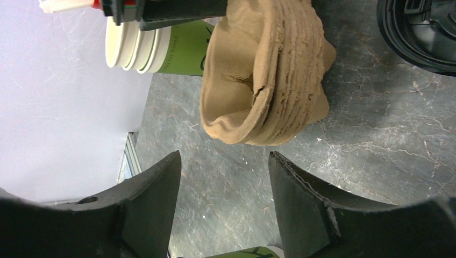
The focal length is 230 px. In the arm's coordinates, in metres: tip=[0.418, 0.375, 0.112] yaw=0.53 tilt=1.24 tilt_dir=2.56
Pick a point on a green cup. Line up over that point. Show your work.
Green cup: at (178, 54)
Going straight down, the gripper lands at: (311, 156)
Offset right in the picture ≈ -0.110 m
Offset up in the picture ≈ 0.115 m
Picture right, in the arm's axes = (cos(yaw), sin(yaw)) = (cos(0.53), sin(0.53)) = (0.863, 0.506)
Picture up, in the arm's axes = (-sin(yaw), cos(yaw)) = (-0.506, 0.863)
Move = offset right × picture right + offset up × picture up = -0.110 × (0.863, 0.506) + 0.115 × (-0.506, 0.863) = (-0.153, 0.044) m
Goal = tip + move = (0.418, 0.375) + (-0.153, 0.044) = (0.265, 0.419) m
Distance to move = √((-0.153)² + 0.044²) = 0.159 m
Lined up before moving (within 0.02 m)? 0.159 ≥ 0.02, so no
